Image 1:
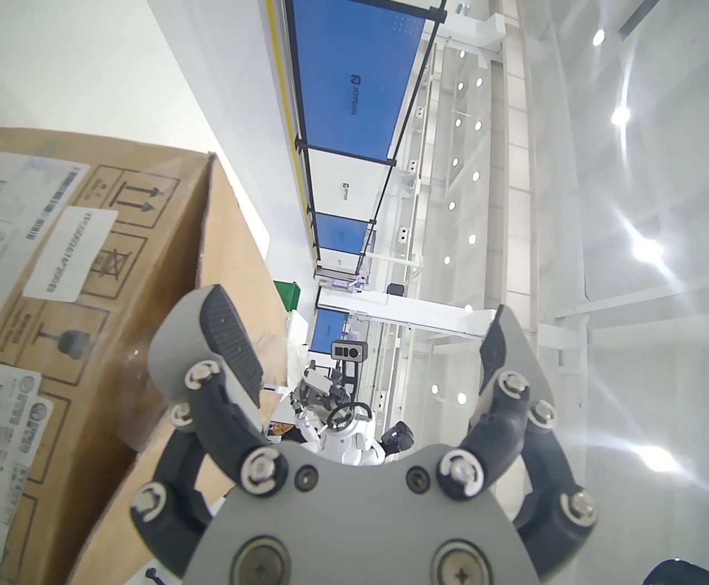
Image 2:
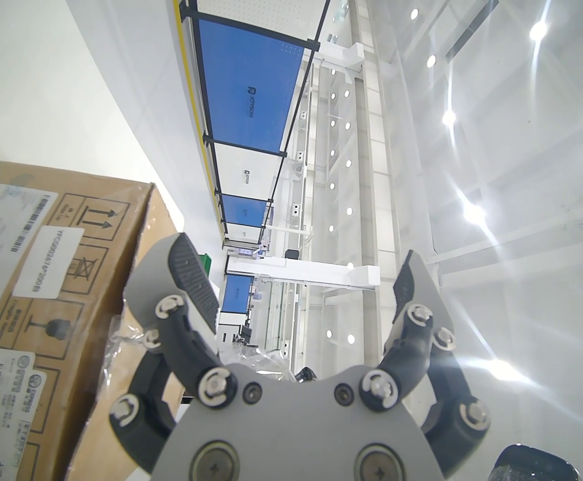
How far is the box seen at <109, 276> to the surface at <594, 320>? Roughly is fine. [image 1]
503 centimetres.
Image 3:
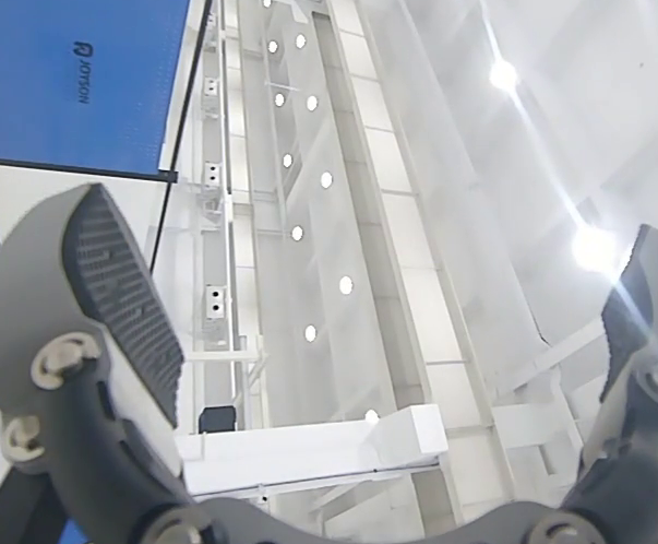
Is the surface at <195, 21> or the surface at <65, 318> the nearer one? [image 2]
The surface at <65, 318>.
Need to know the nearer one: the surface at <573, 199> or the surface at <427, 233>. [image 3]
The surface at <573, 199>.
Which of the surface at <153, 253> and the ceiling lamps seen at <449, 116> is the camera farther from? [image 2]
The ceiling lamps seen at <449, 116>.
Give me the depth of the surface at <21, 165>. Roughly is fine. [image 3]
303 centimetres.
